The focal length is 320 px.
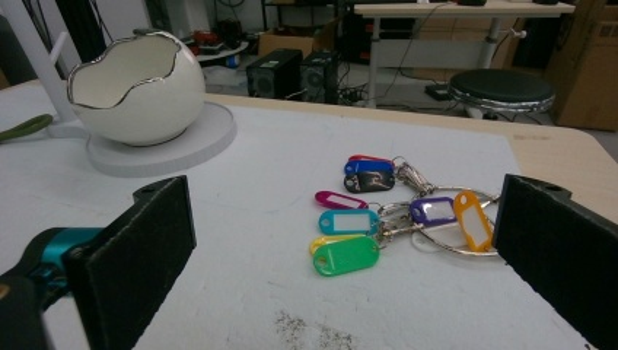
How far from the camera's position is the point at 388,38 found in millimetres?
1928

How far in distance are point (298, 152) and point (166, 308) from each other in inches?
7.87

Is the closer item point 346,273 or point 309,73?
point 346,273

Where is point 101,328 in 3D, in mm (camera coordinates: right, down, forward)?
(-38, 28, 57)

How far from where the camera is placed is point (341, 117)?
41.9 cm

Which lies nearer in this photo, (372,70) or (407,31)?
(372,70)

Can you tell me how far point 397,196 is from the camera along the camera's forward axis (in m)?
0.282

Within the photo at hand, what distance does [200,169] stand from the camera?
0.326 metres

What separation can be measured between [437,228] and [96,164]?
1.096 ft

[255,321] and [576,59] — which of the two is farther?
[576,59]

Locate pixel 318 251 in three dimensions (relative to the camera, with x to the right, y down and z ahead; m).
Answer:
(0.007, 0.054, 0.221)

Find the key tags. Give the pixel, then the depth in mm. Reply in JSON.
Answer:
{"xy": [359, 223], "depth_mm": 247}

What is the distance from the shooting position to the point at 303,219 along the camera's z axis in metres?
0.261

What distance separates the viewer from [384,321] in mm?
187

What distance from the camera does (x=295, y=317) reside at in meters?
0.192

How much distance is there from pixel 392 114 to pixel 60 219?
40.5 cm

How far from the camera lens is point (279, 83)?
5.535 feet

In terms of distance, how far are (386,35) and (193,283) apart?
2022 mm
